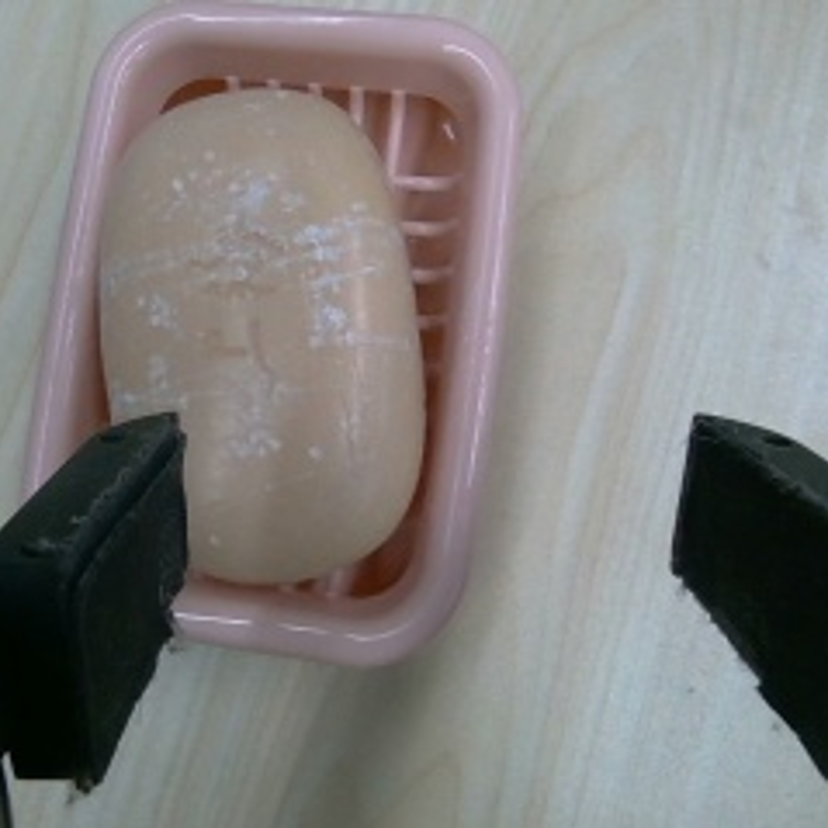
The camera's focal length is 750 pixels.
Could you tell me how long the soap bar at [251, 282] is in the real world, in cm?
Probably 9 centimetres.
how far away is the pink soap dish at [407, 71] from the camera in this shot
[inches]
Roughly 6 inches from the viewpoint.
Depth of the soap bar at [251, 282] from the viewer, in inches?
Depth: 5 inches.
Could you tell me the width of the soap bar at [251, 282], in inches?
Around 2 inches, I'd say.
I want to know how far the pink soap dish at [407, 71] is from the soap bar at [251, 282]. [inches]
It's about 2 inches.
